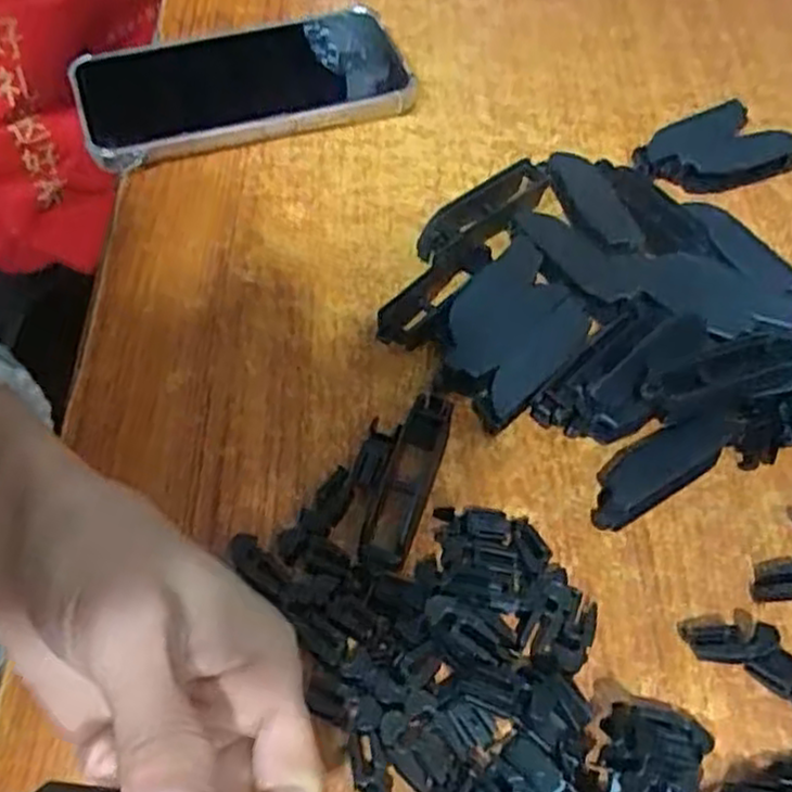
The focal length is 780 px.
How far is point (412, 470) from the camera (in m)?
0.285
